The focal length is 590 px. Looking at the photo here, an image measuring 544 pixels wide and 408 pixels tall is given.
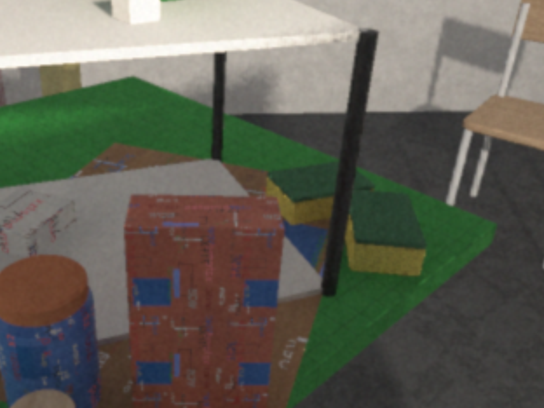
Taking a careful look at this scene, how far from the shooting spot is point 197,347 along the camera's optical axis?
0.387 meters

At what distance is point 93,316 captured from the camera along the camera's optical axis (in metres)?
0.388

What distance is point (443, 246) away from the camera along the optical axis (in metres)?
0.657

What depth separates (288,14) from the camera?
1.585 ft

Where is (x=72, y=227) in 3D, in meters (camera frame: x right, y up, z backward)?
(-0.216, -0.026, -0.616)

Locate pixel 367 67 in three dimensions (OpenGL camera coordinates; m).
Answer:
(0.071, 0.104, -0.453)

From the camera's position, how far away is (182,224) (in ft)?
1.124

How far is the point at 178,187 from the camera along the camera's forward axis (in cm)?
71.2

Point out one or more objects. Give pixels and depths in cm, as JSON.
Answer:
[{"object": "sponge", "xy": [384, 234], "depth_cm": 59.4}]

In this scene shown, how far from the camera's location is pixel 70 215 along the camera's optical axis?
61.2 cm

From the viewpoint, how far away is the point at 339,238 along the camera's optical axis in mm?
530
